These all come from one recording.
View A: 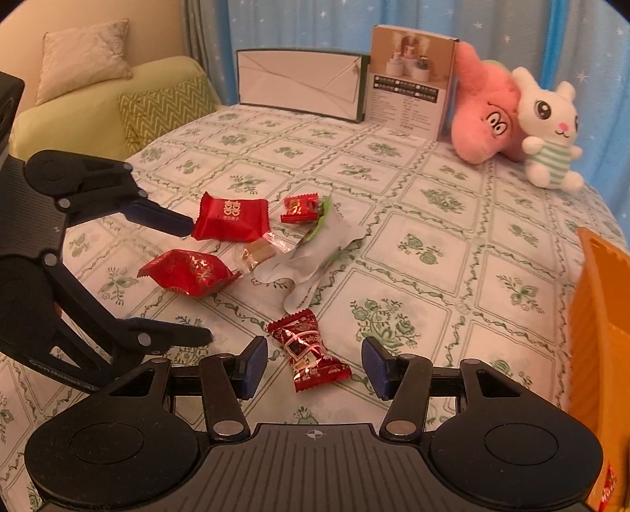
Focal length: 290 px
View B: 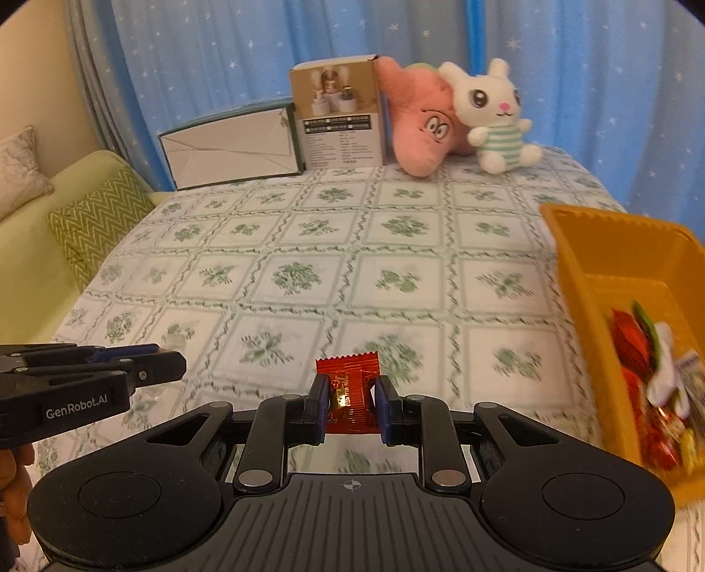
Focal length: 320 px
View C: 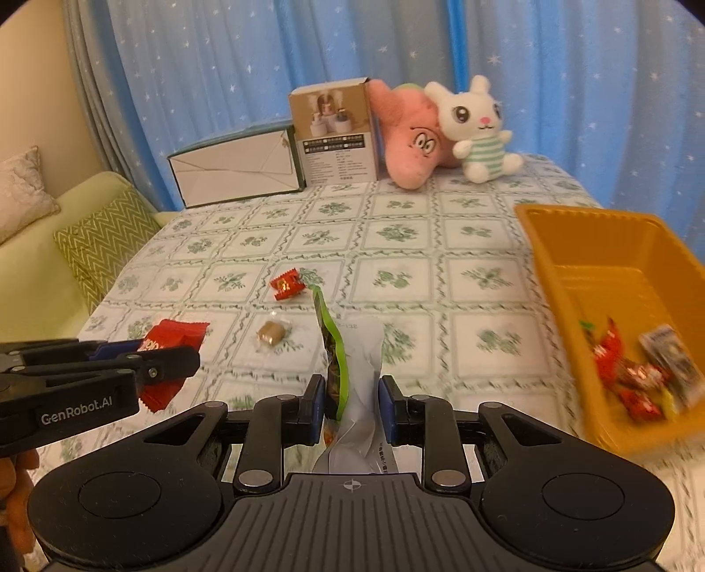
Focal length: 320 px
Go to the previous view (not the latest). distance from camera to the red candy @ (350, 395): 133 mm
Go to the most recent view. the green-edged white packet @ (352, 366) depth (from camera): 132 mm
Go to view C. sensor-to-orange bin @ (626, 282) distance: 277 mm
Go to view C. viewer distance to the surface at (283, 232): 451 mm
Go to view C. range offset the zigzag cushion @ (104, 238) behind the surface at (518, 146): 330 mm
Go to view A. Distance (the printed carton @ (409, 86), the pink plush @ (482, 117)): 123 mm
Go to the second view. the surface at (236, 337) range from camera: 276 mm
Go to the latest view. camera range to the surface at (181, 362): 163 mm
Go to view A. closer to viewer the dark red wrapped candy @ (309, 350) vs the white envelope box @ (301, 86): the dark red wrapped candy
